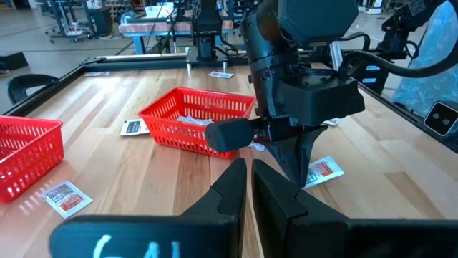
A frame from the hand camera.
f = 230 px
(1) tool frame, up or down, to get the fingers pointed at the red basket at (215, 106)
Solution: For pointing at the red basket at (215, 106), the required vertical shift in the gripper's frame is down.
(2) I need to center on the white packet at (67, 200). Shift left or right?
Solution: With respect to the fingers, the white packet at (67, 200) is located on the left.
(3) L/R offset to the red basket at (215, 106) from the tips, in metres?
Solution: The off-center distance of the red basket at (215, 106) from the gripper centerline is 0.038 m left.
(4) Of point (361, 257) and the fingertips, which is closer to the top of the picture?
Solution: The fingertips are nearer the top of the picture than point (361, 257).
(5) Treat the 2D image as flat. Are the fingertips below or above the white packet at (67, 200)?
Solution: The fingertips appear above the white packet at (67, 200) in the 2D image.
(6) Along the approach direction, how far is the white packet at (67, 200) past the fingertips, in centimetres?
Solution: Ignoring sideways offset, the white packet at (67, 200) is ahead of the fingertips along the approach axis by 13.3 cm.
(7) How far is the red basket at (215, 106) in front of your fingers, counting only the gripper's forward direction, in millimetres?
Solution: Moving straight along its axis, the tool tip reaches the level of the red basket at (215, 106) after 305 mm.
